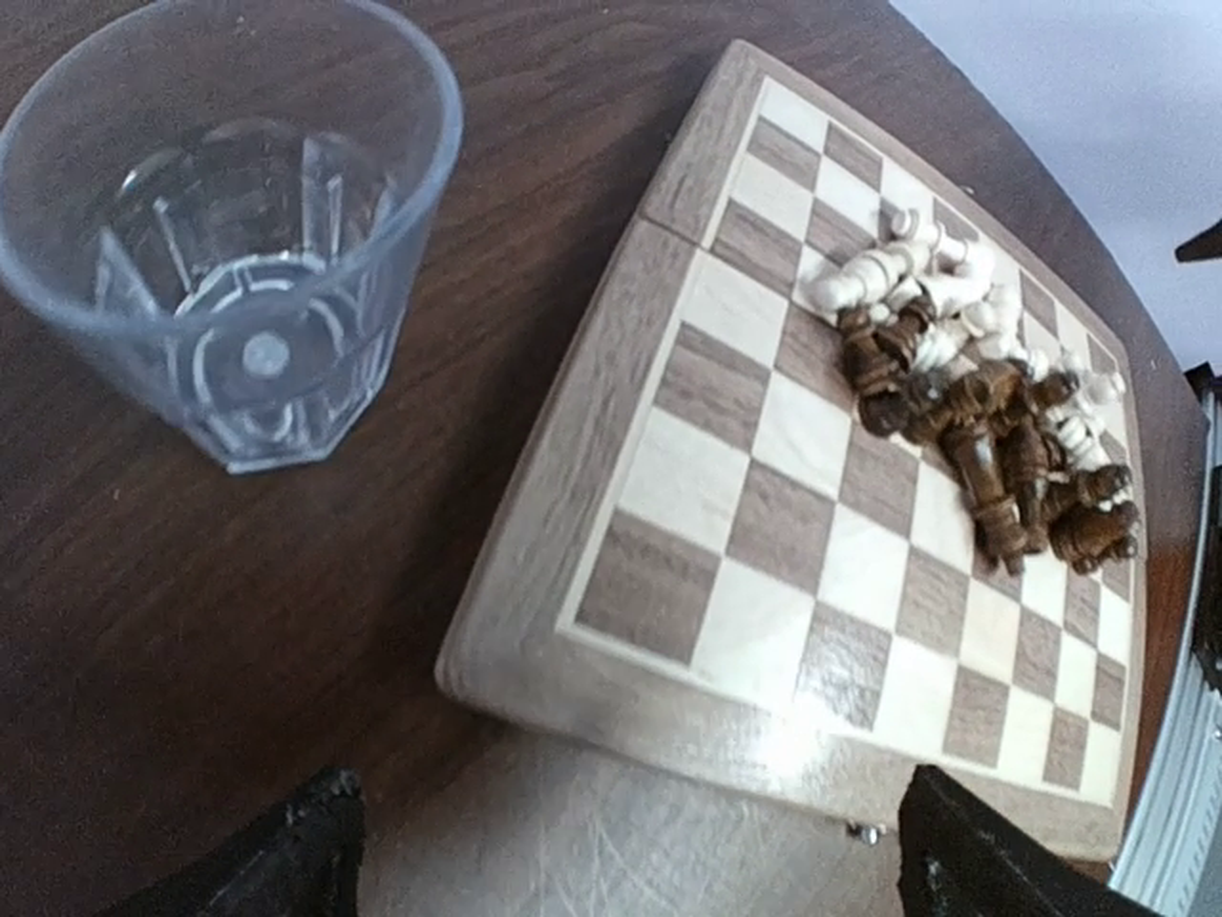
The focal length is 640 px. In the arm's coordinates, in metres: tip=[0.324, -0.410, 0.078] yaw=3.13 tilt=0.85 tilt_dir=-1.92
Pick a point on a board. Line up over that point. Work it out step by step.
Board: at (736, 591)
Where the gripper would land: (541, 772)
Offset right in the picture ≈ 0.041 m
Offset up in the picture ≈ 0.046 m
Picture right, in the arm's axes = (cos(yaw), sin(yaw)) = (cos(3.13), sin(3.13)) = (-1.000, 0.012)
Picture up, in the arm's axes = (-sin(yaw), cos(yaw)) = (-0.012, -1.000)
Move = offset right · picture right + offset up · picture up = 0.041 · (-1.000, 0.012) + 0.046 · (-0.012, -1.000) = (-0.042, -0.046) m
Goal = tip + move = (0.324, -0.410) + (-0.042, -0.046) = (0.282, -0.456) m
Distance to move = √((-0.042)² + (-0.046)²) = 0.062 m
Lined up to begin with (within 0.02 m)? 0.062 ≥ 0.02, so no
